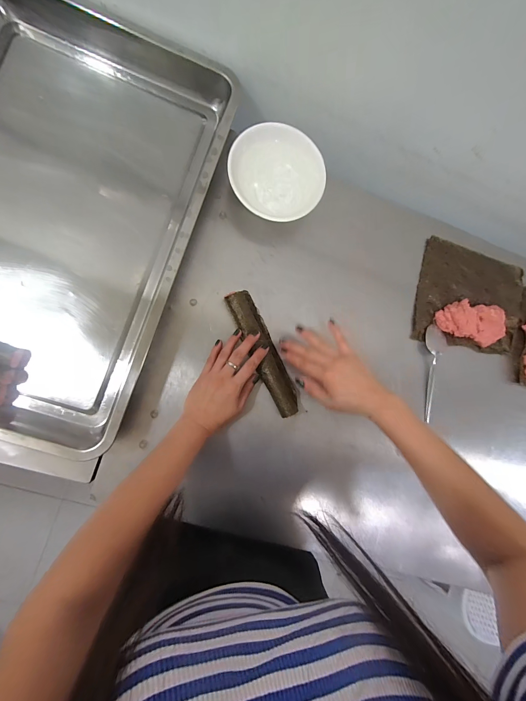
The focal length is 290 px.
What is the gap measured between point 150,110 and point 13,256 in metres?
0.31

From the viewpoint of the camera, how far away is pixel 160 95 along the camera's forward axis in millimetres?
455

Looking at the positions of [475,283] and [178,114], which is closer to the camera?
[178,114]

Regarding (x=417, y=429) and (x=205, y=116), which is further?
(x=205, y=116)

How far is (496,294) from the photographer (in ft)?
1.74

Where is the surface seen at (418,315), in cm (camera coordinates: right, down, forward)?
(27.0, -6.2, 50.2)

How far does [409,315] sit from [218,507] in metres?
0.45

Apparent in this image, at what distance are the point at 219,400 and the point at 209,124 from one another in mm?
435

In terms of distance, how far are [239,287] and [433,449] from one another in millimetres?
351

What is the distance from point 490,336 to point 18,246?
2.524 ft

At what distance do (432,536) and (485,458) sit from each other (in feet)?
0.62

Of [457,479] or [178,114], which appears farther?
[178,114]

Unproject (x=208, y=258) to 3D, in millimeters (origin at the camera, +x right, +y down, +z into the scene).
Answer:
(-86, -146, 458)

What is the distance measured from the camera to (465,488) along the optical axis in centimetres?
32.4

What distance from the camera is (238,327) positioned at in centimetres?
44.1

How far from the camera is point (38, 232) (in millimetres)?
423

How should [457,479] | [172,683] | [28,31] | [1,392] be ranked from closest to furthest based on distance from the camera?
[172,683] → [457,479] → [1,392] → [28,31]

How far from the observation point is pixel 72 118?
0.44 m

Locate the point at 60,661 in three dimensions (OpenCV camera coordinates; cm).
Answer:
(-12.4, 19.1, 17.8)

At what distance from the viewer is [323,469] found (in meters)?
0.47

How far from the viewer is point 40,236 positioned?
0.42 meters

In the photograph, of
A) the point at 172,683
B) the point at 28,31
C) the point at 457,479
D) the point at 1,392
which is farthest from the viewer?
the point at 28,31

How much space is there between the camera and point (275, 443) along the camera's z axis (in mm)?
466
